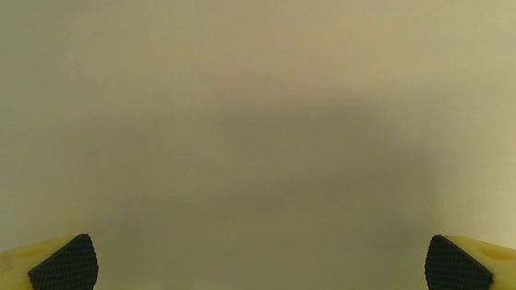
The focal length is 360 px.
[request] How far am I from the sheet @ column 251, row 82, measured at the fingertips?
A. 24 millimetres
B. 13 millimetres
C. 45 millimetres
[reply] C
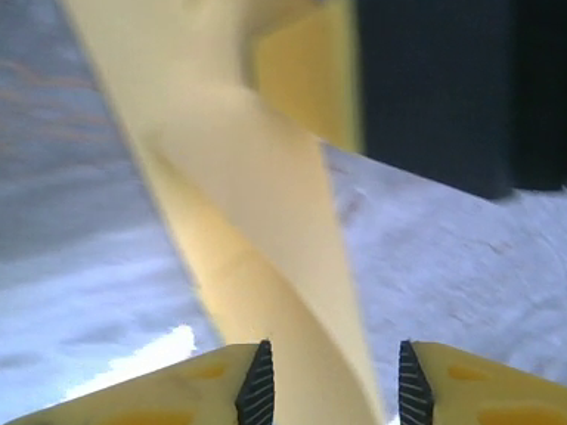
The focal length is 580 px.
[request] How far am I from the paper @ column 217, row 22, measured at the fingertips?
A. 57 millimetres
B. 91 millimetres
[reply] B
